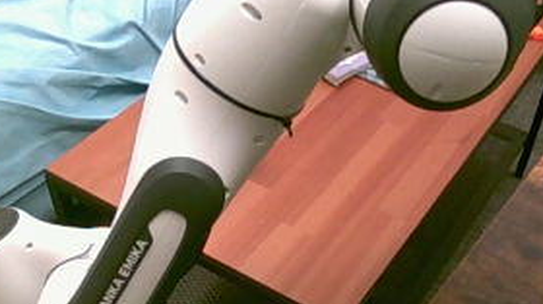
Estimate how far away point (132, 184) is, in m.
0.56
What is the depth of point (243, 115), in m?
0.55
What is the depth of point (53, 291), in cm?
63.8
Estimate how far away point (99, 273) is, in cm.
56.6
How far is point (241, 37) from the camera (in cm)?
52.0
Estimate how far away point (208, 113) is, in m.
0.55
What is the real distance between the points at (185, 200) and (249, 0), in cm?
14.6
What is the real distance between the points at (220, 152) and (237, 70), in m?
0.06
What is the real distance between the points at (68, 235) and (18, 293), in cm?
6.5
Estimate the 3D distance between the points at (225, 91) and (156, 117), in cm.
5.8
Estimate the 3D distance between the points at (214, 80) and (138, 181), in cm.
9.2
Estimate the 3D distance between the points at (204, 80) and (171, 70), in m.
0.03
